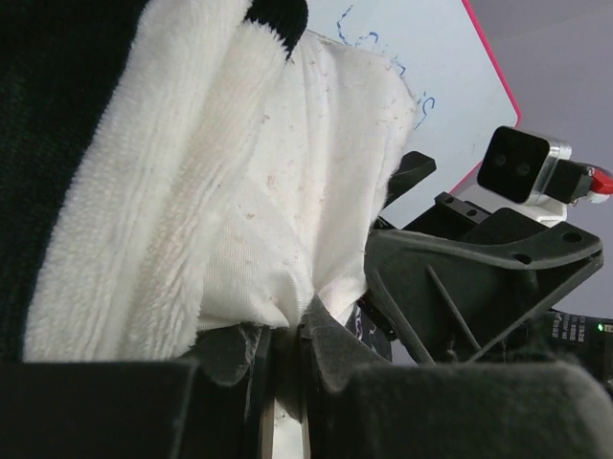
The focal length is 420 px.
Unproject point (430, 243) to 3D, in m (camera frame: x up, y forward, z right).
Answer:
(-0.006, 0.172, 0.051)

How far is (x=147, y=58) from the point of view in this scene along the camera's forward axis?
83mm

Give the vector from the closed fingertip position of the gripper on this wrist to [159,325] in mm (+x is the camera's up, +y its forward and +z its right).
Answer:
(-1, -65, -23)

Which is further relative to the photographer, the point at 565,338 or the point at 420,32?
the point at 420,32

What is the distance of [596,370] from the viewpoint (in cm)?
23.3

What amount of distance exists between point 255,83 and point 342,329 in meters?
0.06

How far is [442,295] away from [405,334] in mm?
24

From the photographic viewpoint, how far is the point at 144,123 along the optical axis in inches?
3.22

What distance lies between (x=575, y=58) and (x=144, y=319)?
0.75m

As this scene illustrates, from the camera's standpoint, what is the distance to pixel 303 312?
10.5cm

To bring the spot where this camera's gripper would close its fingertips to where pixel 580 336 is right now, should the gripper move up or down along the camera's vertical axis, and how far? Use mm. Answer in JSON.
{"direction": "down", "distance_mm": 43}

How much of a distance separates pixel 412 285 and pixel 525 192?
0.408 ft

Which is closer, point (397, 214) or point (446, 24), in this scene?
point (446, 24)

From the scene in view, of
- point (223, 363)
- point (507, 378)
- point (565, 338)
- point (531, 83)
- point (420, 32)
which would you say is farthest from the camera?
point (531, 83)

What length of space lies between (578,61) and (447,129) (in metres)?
0.23

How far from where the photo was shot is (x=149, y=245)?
0.09 metres

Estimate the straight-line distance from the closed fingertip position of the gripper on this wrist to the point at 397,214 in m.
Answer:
0.55

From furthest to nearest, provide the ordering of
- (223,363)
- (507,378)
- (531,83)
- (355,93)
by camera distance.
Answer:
(531,83), (355,93), (223,363), (507,378)

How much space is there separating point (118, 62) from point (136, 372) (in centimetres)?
7.0

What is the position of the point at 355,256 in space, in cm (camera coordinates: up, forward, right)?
(-1.0, 14.7, 1.7)

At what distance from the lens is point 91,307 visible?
79mm

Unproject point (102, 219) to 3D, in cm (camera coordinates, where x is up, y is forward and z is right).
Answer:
(0.2, 7.9, -4.0)

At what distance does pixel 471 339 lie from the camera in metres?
0.19

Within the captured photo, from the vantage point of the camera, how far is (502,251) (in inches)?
7.44

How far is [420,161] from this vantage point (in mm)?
281

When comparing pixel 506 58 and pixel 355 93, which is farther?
pixel 506 58

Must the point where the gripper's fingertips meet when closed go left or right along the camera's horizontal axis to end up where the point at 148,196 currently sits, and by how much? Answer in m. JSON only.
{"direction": "left", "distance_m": 0.024}
